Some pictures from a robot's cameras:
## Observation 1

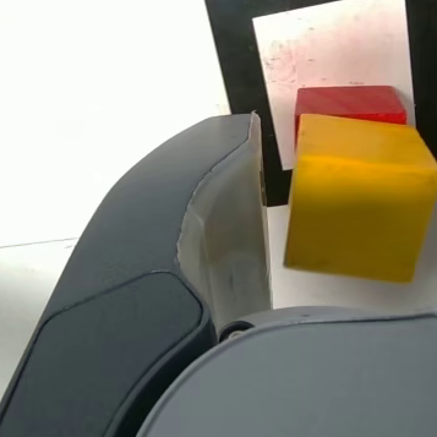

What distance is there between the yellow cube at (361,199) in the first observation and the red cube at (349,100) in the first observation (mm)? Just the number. 61
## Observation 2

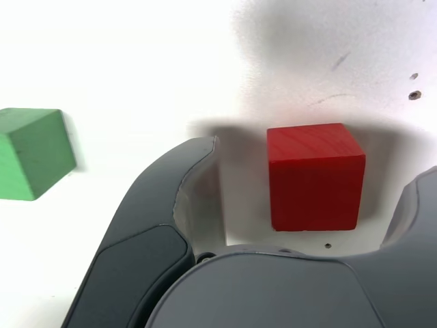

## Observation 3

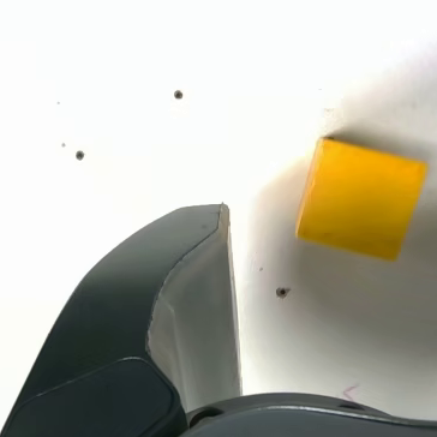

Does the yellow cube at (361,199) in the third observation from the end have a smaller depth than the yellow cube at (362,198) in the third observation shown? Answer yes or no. Yes
